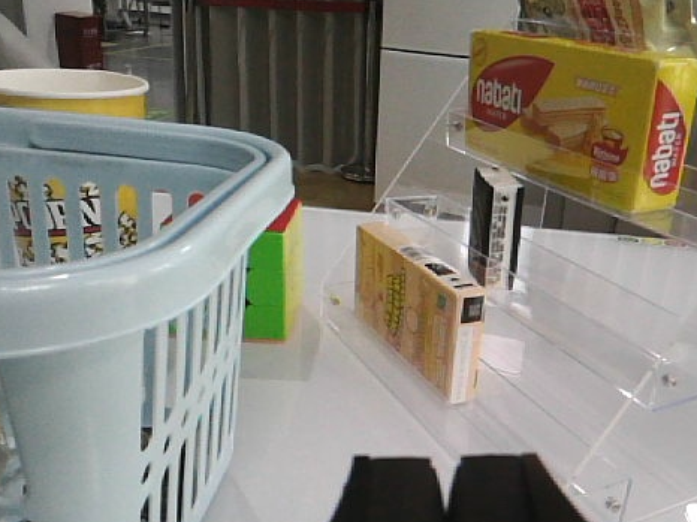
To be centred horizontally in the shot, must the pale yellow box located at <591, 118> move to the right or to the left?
left
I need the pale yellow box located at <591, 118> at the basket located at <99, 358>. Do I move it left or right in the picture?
left
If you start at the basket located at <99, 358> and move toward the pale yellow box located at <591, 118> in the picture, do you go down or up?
up
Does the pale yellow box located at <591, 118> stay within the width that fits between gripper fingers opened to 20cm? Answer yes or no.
yes
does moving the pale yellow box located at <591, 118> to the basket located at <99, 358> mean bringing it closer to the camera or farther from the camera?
closer
